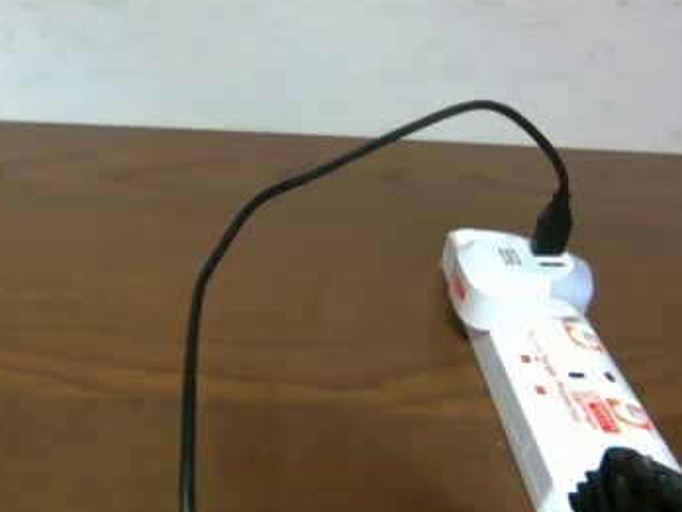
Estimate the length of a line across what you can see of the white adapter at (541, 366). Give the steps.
True size ≈ 6.2 cm
Opposite edges: (491, 389), (600, 340)
Size in pixels = √((600 - 491)² + (389 - 340)²) = 120 px
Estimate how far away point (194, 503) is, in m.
0.27
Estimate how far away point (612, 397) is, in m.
0.29
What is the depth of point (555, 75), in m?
0.56
